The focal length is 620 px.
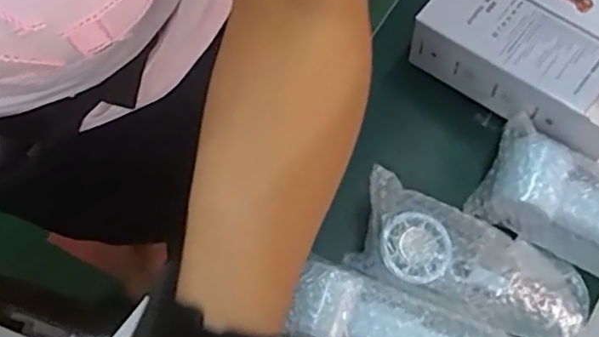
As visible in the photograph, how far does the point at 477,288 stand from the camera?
48.2 centimetres

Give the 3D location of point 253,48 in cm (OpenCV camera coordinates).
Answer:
(-2.4, -6.3, 32.5)

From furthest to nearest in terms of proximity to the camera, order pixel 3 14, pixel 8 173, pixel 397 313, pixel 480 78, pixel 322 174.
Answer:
pixel 480 78 > pixel 397 313 > pixel 8 173 > pixel 322 174 > pixel 3 14

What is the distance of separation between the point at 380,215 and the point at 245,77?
0.693 feet

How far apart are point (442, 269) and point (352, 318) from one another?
81mm

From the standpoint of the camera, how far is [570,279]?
522 millimetres

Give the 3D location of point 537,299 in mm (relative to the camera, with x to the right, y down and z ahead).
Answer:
(185, 102, 483)

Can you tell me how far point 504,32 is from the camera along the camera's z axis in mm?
540

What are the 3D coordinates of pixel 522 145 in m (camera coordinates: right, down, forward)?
(0.187, -0.018, 0.523)

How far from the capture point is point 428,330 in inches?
18.67

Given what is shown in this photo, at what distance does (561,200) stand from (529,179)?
0.029 metres

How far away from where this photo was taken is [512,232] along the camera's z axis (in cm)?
54.3

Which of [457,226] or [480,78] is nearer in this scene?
[457,226]

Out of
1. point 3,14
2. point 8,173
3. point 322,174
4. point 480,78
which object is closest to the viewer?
point 3,14

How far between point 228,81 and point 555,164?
12.17 inches

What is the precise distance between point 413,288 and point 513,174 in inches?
5.09

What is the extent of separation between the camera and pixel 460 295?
0.481m

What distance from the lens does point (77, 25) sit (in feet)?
0.706

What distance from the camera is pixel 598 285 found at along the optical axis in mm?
525

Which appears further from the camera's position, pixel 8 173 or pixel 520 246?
pixel 520 246

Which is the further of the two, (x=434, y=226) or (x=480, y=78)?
(x=480, y=78)

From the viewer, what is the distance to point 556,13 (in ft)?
1.795

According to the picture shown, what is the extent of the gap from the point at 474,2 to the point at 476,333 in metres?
0.286
